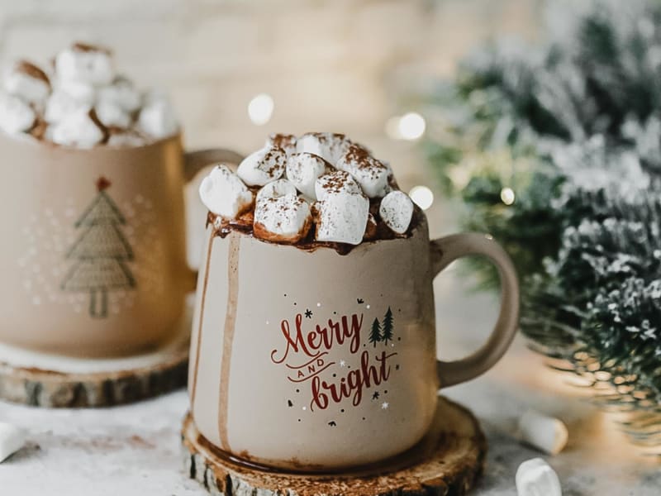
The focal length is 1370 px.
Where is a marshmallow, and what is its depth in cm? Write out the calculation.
Position in the image: (85, 65)
Endpoints: (55, 61), (114, 69)
Size in the image = sqrt((114 - 55)**2 + (69 - 61)**2) = 60 px
Actual size ~ 2.6 cm
Distance from the camera = focal length * actual size / size in the image = 1370 * 2.6 / 60 = 59.4 cm
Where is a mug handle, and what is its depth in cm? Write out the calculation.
Position in the image: (506, 310)
Endpoints: (477, 234), (482, 373)
Size in the image = sqrt((482 - 477)**2 + (373 - 234)**2) = 139 px
Actual size ~ 5.7 cm
Distance from the camera = focal length * actual size / size in the image = 1370 * 5.7 / 139 = 56.2 cm
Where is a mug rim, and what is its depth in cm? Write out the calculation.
Position in the image: (326, 248)
Endpoints: (214, 236), (427, 231)
Size in the image = sqrt((427 - 214)**2 + (236 - 231)**2) = 213 px
Actual size ~ 7.9 cm
Distance from the camera = focal length * actual size / size in the image = 1370 * 7.9 / 213 = 50.8 cm
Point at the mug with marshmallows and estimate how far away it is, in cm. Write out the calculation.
Position in the image: (322, 309)
Endpoints: (320, 133), (327, 470)
Size in the image = sqrt((327 - 320)**2 + (470 - 133)**2) = 337 px
Actual size ~ 12.7 cm
Distance from the camera = focal length * actual size / size in the image = 1370 * 12.7 / 337 = 51.6 cm
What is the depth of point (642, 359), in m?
0.56
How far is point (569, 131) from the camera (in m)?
0.78
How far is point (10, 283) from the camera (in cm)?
60.2
